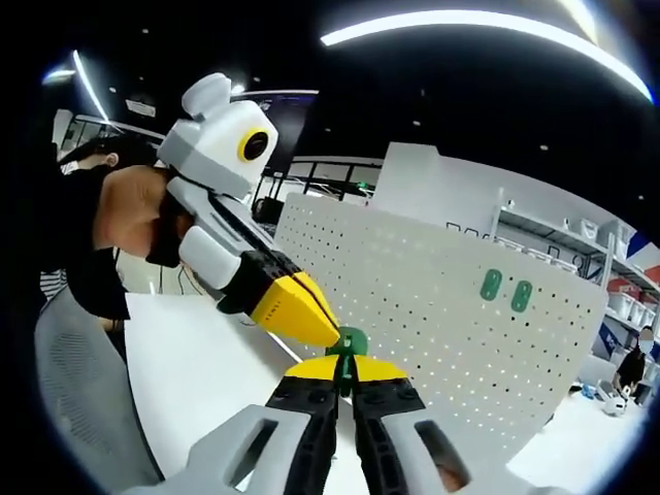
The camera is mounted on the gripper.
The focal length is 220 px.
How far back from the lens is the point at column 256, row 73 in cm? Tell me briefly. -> It's 190 cm away.
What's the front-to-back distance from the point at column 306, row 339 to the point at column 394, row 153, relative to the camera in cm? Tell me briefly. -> The point at column 394, row 153 is farther by 282 cm.
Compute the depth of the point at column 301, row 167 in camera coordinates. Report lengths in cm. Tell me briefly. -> It's 516 cm away.
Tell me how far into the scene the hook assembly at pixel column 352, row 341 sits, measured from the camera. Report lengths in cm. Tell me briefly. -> 12 cm, roughly.
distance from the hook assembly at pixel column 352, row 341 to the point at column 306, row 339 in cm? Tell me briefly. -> roughly 3 cm
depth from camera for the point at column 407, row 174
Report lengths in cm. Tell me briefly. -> The point at column 407, row 174 sits about 279 cm away.
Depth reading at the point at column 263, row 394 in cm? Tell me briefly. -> Approximately 32 cm.
